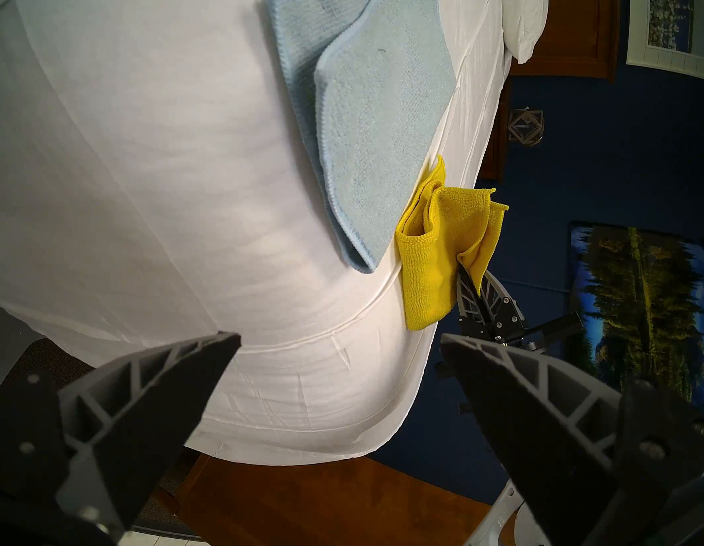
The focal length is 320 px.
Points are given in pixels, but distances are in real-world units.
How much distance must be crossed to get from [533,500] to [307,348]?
0.176 meters

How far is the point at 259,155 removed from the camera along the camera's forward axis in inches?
5.02

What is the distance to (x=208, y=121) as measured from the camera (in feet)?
0.352

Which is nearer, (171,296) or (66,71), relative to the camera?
(66,71)

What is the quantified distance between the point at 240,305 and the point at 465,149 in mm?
608

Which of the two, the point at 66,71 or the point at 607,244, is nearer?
the point at 66,71

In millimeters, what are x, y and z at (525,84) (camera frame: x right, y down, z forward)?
(1065, -1129, 1761)

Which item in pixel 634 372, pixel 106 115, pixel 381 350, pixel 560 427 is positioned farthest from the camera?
pixel 634 372

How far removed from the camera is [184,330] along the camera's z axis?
0.201m

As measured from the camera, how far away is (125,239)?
0.443 feet

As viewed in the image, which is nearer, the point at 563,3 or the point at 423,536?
the point at 423,536

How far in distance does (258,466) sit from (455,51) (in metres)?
1.156

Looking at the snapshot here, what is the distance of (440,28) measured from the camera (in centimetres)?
22.9

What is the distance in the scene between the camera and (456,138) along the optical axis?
1.690 ft

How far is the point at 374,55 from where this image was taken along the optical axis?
0.499 ft

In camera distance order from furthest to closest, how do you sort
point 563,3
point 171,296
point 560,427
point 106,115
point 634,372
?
1. point 563,3
2. point 634,372
3. point 171,296
4. point 106,115
5. point 560,427

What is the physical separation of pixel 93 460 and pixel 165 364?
0.106 ft

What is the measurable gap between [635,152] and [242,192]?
2.428 m

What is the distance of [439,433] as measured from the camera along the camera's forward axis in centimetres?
119.4

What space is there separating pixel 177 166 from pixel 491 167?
2.096 metres

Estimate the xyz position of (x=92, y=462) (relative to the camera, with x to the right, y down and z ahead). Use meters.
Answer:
(-0.048, 0.036, 0.051)

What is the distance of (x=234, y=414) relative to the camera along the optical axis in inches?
13.38

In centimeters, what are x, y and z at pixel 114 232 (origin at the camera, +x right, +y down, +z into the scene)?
(-10.7, -1.7, 13.1)
